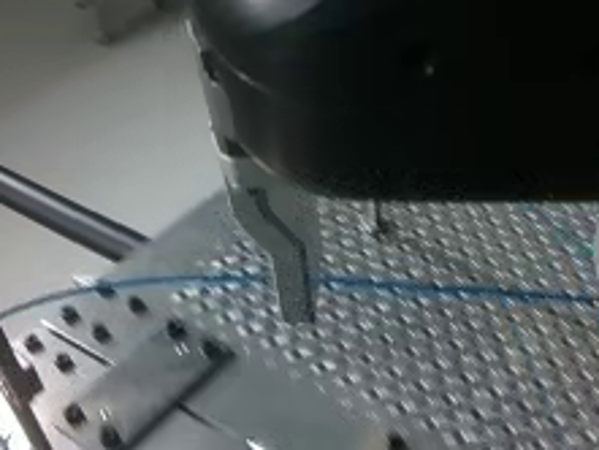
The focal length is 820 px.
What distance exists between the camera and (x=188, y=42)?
2.280 m

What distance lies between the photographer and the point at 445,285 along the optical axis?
55.5 cm

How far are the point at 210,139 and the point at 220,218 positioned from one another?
1299 millimetres

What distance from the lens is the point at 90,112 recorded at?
2.057 m

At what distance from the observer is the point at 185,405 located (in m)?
0.502

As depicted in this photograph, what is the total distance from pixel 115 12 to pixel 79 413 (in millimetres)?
1950

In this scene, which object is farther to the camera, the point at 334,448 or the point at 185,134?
the point at 185,134

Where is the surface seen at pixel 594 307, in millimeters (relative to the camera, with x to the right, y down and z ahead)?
(195, 54, 525)

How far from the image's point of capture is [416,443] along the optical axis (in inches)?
18.19

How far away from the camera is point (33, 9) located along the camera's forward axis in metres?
2.506

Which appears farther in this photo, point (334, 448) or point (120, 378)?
point (120, 378)

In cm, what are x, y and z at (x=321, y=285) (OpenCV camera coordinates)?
(1.5, 4.2, 56.6)

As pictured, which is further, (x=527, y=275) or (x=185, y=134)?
(x=185, y=134)

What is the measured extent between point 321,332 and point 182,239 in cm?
14.4

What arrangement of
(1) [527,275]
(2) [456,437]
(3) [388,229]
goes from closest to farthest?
(2) [456,437], (1) [527,275], (3) [388,229]

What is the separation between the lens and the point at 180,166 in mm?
1849

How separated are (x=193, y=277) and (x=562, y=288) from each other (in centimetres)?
25.5

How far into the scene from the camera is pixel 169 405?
0.500 meters

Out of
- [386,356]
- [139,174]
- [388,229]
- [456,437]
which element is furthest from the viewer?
[139,174]

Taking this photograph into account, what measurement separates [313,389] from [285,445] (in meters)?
0.043

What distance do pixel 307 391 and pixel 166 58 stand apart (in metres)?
1.834

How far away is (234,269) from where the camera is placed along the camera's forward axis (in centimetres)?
59.0

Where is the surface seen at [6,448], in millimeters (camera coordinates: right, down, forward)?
(-166, 129, 493)
